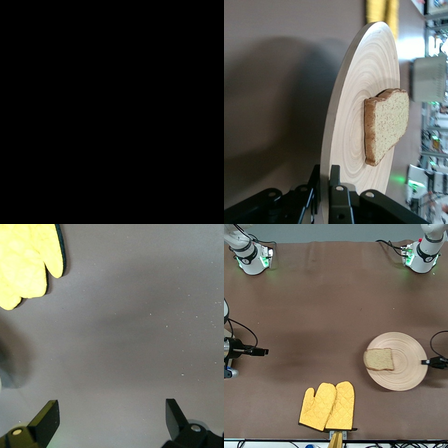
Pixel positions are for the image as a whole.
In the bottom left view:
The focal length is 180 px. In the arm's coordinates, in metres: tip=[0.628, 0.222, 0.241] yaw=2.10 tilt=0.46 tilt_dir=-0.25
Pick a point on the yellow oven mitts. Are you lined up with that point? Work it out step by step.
Yellow oven mitts: pixel (18, 259)
Going straight down, the gripper lands at: (156, 318)
Gap right in the picture: about -0.302 m
Gap up in the picture: about 0.114 m
Picture right, in the arm's axes = (cos(yaw), sin(yaw)) = (cos(2.10), sin(2.10)) = (-0.505, 0.863)
Picture up, in the arm's axes = (-sin(yaw), cos(yaw)) = (-0.863, -0.505)
Move = gap right * picture right + gap up * picture up = -0.302 * (-0.505, 0.863) + 0.114 * (-0.863, -0.505) = (0.054, -0.318) m
New position = tip + move = (0.628, 0.222) + (0.054, -0.318) = (0.682, -0.096) m
Length of the move = sqrt(0.054^2 + (-0.318)^2) = 0.323 m
Lined up (within 0.02 m)? 0.323 >= 0.02, so no
